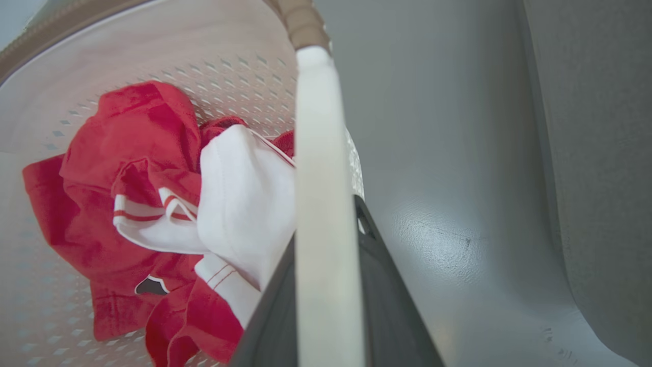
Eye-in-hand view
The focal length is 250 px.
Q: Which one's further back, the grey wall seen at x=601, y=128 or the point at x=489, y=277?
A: point at x=489, y=277
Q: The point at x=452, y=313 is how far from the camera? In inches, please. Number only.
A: 11
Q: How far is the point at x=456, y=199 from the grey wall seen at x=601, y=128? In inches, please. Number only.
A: 5
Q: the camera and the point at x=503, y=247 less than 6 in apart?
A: No.
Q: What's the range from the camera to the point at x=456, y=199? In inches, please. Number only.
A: 11
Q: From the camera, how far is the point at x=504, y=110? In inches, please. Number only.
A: 11
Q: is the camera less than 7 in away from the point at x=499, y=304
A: No.
